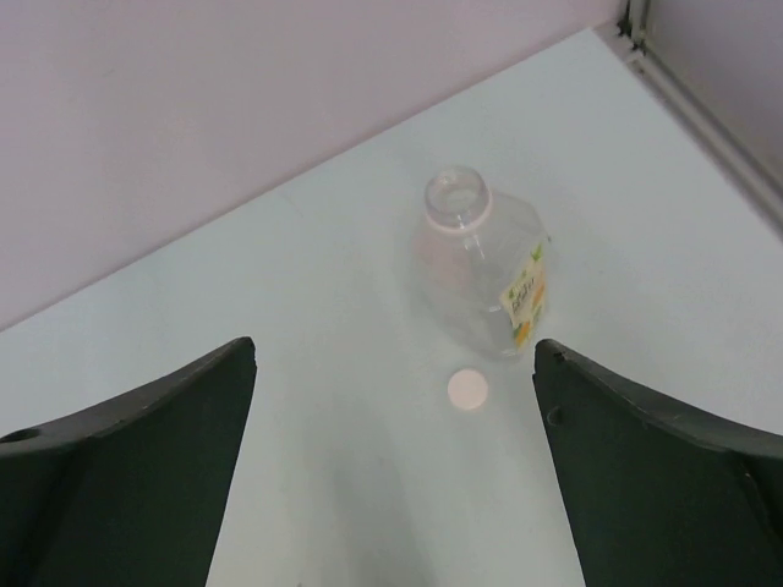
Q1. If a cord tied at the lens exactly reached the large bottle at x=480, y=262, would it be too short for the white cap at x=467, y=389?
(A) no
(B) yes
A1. (B)

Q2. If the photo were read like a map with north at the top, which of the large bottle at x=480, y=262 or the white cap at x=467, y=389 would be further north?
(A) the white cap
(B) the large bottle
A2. (B)

